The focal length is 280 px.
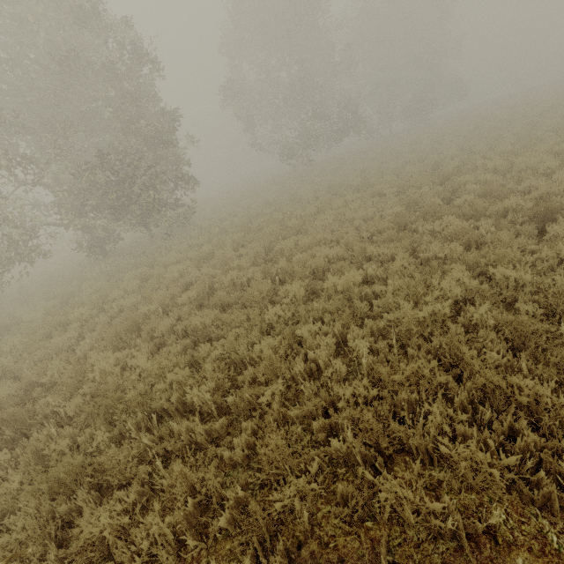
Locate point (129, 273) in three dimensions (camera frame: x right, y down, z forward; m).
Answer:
(-6.62, -0.36, 12.21)

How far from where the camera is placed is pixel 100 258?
18328 millimetres

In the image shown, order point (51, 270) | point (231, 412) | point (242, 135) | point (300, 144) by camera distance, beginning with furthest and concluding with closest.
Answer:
1. point (242, 135)
2. point (300, 144)
3. point (51, 270)
4. point (231, 412)

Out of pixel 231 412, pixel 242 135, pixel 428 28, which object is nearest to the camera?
pixel 231 412

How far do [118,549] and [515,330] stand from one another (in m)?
5.37

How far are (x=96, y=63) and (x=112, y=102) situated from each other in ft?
5.54

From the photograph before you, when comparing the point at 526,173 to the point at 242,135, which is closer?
the point at 526,173

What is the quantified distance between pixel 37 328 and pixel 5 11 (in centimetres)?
1438

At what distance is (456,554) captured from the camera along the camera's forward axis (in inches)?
95.6

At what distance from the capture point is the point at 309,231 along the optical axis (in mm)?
11070

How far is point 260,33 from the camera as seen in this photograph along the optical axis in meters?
25.5

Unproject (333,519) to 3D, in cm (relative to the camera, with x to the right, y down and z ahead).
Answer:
(53, 244, 290)

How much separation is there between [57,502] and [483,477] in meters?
4.96

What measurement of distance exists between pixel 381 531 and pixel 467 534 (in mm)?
743

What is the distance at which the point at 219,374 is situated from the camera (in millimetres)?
4738

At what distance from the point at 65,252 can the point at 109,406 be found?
31380mm

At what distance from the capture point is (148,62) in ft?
50.6

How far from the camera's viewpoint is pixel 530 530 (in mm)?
2422

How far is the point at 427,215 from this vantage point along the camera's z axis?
8.44 meters

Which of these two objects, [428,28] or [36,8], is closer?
[36,8]

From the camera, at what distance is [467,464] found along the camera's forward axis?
2.69 meters

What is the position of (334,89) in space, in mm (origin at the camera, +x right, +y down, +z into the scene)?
(5238, -19236, 28172)

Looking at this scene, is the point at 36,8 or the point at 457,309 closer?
the point at 457,309
